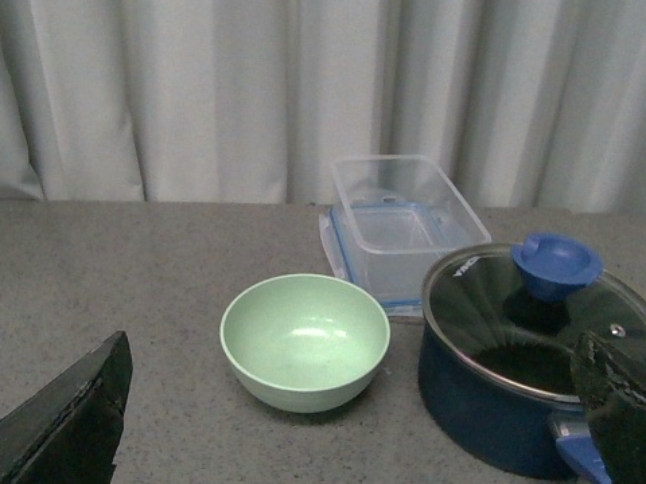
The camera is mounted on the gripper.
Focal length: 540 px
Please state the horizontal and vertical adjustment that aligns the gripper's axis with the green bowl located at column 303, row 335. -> Move 0.1 inches left and 10.0 inches down.
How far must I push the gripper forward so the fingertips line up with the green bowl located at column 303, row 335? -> 11.4 inches more.
